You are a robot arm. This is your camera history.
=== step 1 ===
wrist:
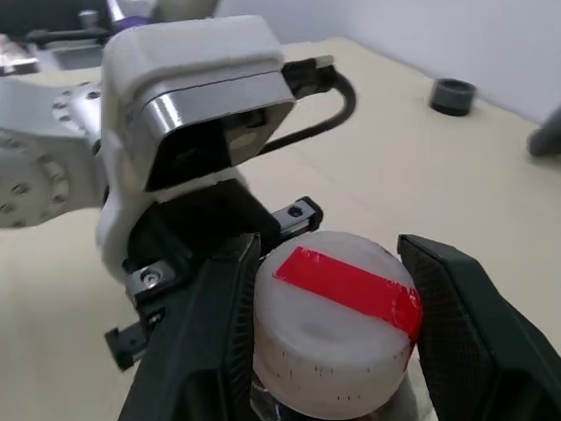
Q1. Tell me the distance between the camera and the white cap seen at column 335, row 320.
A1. About 81 millimetres

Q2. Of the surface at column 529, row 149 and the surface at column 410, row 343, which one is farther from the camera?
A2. The surface at column 529, row 149

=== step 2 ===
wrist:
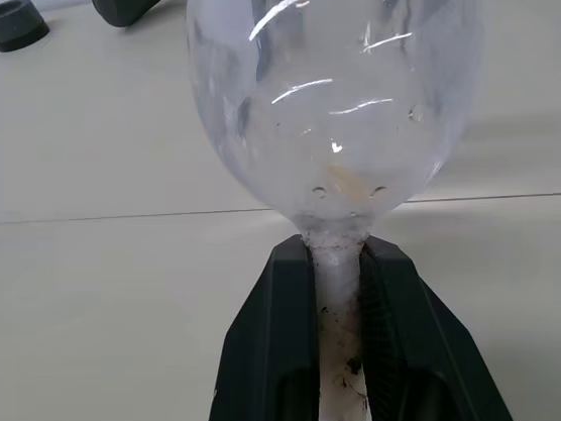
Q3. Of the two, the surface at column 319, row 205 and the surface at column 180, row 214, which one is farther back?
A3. The surface at column 180, row 214

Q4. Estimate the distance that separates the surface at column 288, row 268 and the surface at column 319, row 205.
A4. About 18 millimetres

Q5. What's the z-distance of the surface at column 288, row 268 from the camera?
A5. About 73 millimetres

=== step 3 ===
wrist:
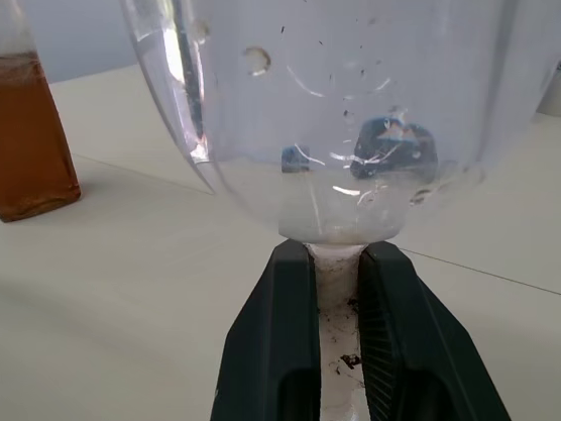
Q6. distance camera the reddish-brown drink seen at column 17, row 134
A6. About 248 millimetres

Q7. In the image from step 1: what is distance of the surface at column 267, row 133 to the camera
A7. About 130 millimetres

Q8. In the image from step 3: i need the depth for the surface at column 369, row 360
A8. About 75 millimetres

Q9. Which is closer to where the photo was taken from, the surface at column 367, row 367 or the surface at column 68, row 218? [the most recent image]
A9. The surface at column 367, row 367

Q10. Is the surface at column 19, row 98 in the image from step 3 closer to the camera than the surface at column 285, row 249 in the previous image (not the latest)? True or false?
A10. False

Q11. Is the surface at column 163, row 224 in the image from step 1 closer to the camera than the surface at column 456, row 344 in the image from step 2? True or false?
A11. False

